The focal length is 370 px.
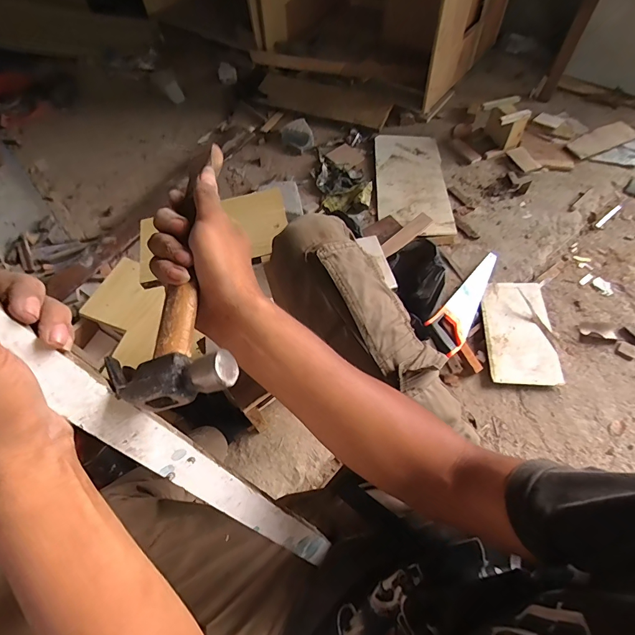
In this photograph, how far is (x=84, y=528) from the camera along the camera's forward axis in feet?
0.692

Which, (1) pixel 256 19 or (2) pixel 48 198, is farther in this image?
(1) pixel 256 19

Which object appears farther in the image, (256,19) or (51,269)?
(256,19)

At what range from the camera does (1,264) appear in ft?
4.464

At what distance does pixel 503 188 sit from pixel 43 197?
187.7cm

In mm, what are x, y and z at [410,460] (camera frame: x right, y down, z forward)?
(79, 122, 316)

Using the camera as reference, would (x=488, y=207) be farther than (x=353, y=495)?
Yes

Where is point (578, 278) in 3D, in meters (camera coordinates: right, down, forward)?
(0.874, -0.130, 1.241)

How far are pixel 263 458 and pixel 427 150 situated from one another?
1352mm

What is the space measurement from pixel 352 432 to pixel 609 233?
4.832 feet

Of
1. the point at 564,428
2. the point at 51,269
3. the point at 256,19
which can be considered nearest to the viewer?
the point at 564,428

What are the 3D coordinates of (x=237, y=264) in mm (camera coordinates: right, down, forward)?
(-60, -40, 279)

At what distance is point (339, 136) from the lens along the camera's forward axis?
1.628 m

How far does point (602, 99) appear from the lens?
1648 millimetres

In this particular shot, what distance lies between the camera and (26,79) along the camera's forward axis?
201.1 centimetres

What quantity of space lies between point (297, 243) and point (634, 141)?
5.606 ft

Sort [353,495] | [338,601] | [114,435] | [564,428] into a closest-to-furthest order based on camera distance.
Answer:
1. [114,435]
2. [338,601]
3. [353,495]
4. [564,428]

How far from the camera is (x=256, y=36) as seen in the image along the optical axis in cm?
186.1

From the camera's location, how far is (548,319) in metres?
1.160

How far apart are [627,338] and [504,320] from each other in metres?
0.360

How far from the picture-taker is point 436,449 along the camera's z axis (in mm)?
322

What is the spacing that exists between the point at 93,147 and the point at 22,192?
36.6 cm

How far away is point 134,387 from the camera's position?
22.8 cm
